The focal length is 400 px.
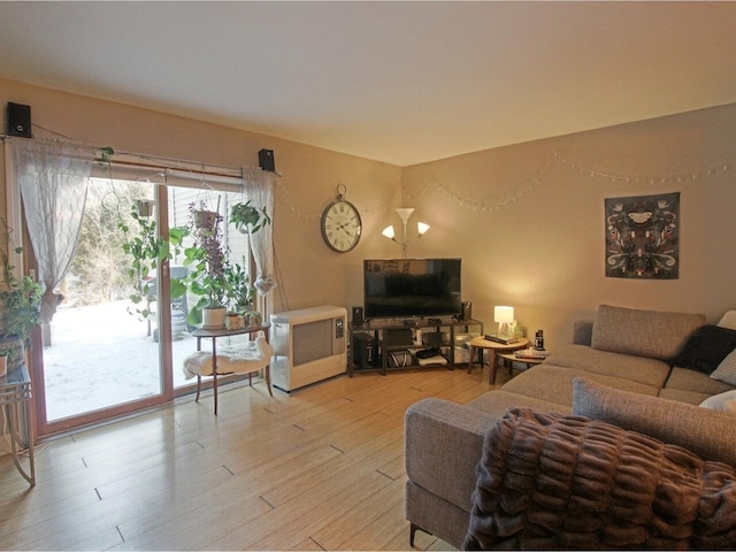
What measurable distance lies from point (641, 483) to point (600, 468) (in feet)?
0.32

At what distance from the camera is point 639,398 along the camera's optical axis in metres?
1.38

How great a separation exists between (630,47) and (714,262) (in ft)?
6.60

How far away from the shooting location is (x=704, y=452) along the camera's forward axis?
3.97ft

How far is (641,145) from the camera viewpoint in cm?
346

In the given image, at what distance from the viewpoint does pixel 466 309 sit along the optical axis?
14.7 feet

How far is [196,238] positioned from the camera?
3.51 metres

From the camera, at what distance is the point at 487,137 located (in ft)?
13.0

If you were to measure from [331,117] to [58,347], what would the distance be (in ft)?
8.98

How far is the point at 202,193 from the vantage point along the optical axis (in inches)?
141

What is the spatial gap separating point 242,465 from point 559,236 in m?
3.48

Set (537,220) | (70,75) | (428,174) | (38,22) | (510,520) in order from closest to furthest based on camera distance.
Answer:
(510,520), (38,22), (70,75), (537,220), (428,174)

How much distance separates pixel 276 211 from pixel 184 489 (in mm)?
2539

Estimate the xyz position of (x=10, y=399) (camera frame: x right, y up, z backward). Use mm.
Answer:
(-1942, -672, -2162)

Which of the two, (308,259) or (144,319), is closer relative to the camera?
(144,319)

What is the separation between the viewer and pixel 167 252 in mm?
3307

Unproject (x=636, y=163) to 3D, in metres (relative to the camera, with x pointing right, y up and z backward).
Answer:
(2.36, 0.99, -3.50)

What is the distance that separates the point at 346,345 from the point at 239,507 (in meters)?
2.26

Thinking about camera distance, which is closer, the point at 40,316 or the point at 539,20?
the point at 539,20

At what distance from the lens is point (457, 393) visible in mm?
3660

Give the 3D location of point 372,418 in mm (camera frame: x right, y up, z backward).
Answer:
(32, -1127, -3156)

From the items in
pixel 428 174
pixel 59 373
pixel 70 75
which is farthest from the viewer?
pixel 428 174

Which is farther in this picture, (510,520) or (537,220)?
(537,220)
